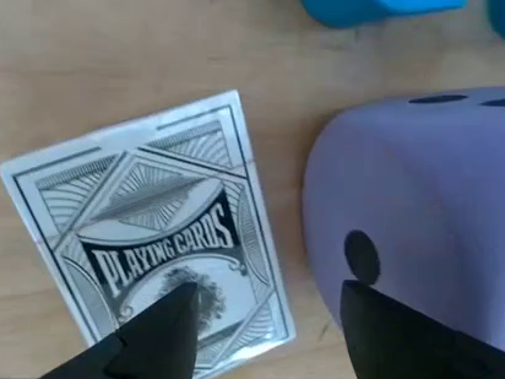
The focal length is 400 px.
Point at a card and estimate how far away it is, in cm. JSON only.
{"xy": [137, 196], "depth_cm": 11.2}
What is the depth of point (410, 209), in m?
0.097
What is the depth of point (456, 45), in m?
0.156
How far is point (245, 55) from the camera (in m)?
0.128
